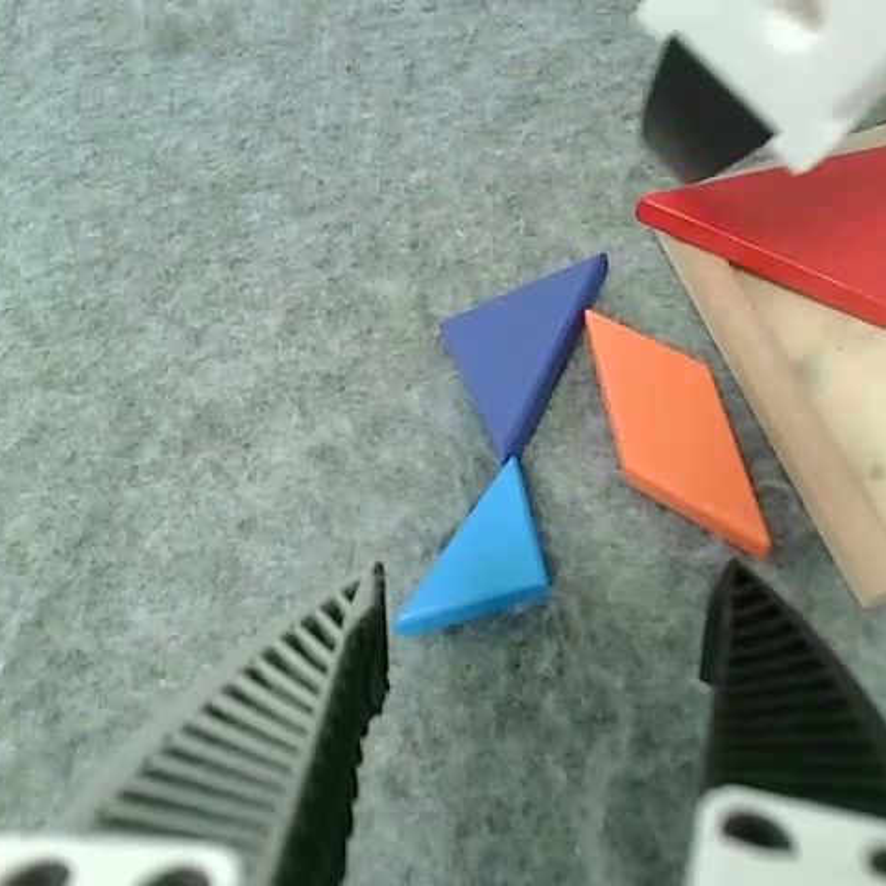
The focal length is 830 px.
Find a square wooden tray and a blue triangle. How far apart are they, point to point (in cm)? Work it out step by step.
Square wooden tray: pixel (811, 499), depth ≈ 18.4 cm
Blue triangle: pixel (482, 563), depth ≈ 18.0 cm
Gap across the image ≈ 7.4 cm
Depth gap = 18.4 − 18.0 = 0.4 cm
Straight-line distance = √(gap across the image² + depth gap²) = √(7.4² + 0.4²) = 7.4 cm
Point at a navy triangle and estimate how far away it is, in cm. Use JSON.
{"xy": [525, 342], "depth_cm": 21.1}
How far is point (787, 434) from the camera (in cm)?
19.2
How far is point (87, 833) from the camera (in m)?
0.08
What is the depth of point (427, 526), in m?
0.20
